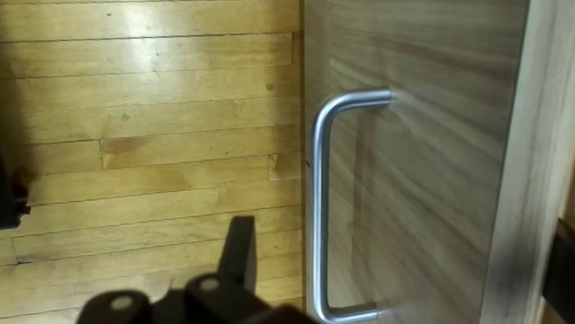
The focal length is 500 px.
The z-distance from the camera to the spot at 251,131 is 95.7cm.
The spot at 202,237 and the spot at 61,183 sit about 28.1cm from each other.
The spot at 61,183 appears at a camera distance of 90.7cm.
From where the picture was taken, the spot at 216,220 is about 100.3cm away.
